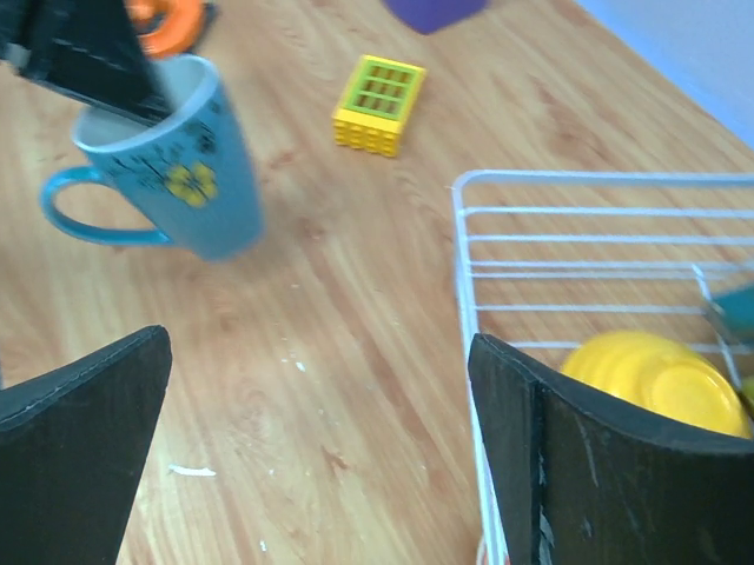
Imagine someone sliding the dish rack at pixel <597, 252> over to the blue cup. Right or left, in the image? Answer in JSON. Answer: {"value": "left"}
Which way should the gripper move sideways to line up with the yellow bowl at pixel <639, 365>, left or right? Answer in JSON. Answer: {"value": "right"}
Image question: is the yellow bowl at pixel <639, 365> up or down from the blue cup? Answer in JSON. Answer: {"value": "down"}
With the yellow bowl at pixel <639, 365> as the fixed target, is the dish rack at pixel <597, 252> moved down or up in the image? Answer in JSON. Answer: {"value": "down"}
